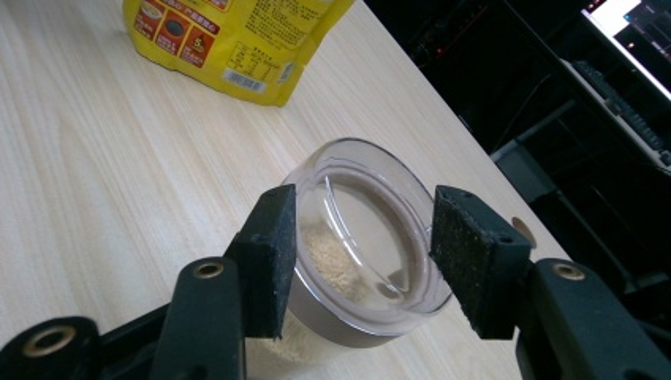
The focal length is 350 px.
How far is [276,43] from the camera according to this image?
250 mm

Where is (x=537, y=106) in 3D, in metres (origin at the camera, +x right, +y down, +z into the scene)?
(1.040, -0.426, 1.758)

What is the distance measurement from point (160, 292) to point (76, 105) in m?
0.125

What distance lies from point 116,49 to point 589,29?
5.757 feet

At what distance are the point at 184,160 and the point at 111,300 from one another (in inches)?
3.77

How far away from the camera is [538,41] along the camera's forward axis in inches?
40.28

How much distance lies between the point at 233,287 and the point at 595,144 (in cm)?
206.1

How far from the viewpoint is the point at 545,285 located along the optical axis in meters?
0.063

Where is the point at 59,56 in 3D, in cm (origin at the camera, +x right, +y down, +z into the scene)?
(-17.3, -8.4, 21.5)

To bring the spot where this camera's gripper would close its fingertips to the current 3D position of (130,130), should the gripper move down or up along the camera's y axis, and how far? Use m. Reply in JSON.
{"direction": "up", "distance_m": 0.043}

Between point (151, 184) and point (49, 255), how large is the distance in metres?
0.061

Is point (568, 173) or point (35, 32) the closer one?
point (35, 32)

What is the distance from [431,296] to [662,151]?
1818mm

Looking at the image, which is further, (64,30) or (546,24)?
(546,24)

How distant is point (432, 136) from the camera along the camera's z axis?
47.3cm

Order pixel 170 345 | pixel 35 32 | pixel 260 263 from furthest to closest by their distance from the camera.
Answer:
pixel 35 32
pixel 260 263
pixel 170 345

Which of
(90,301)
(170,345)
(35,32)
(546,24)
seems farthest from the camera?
(546,24)

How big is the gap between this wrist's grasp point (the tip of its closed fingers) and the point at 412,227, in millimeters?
57

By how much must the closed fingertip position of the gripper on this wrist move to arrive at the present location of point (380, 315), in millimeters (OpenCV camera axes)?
(8, 39, 11)

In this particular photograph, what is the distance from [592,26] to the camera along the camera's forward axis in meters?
1.388

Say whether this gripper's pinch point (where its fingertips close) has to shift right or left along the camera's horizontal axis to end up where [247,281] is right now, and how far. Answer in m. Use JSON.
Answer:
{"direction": "left", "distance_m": 0.027}

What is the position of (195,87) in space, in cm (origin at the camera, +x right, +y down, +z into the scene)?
(-10.8, -7.9, 26.6)

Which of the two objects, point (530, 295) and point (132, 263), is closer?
point (530, 295)

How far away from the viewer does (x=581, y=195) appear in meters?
1.105

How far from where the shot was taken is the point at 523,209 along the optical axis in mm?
516

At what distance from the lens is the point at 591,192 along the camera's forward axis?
105.6 cm

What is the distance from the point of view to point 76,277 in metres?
0.156
